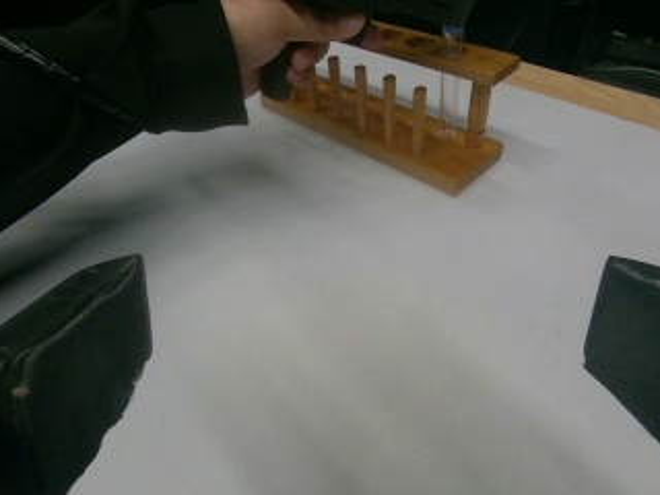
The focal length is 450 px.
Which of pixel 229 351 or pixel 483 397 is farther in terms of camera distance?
pixel 229 351

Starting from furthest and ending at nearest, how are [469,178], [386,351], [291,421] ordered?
[469,178] > [386,351] > [291,421]

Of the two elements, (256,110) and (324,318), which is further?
(256,110)

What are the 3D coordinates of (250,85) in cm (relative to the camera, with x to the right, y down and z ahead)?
(-5.9, -12.0, 33.2)

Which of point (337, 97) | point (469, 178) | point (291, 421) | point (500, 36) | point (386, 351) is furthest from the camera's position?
point (500, 36)

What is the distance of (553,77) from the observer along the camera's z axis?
0.510 m

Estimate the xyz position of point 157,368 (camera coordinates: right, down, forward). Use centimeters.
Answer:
(-10.2, 7.1, 26.1)

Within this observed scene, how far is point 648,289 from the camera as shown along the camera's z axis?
0.241ft

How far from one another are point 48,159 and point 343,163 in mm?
221

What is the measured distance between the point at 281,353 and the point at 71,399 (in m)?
0.203

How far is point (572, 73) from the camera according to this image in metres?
1.588

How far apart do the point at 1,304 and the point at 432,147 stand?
0.344 meters

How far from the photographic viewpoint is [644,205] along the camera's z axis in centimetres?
32.4

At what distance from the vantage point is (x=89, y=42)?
259 millimetres

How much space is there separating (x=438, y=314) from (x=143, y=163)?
30.5 cm

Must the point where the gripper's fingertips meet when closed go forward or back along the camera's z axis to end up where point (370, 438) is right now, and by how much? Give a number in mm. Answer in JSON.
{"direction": "forward", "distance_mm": 111}

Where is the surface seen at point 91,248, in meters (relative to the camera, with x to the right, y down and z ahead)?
(-0.184, 0.001, 0.341)

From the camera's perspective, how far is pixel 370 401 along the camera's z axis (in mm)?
237

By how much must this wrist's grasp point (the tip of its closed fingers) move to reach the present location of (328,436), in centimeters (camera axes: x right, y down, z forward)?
(-0.7, 8.7, 11.3)

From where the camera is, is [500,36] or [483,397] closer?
[483,397]

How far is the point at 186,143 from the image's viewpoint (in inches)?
17.23

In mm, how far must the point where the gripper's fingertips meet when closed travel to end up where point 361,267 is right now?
193

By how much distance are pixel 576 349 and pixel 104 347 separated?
25.0 cm

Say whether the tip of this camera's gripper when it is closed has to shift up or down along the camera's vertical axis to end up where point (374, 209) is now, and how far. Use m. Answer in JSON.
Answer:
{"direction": "up", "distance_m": 0.038}

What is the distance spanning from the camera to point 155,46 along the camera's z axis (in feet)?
0.899

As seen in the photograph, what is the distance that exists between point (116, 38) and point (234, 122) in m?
0.086

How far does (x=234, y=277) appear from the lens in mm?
307
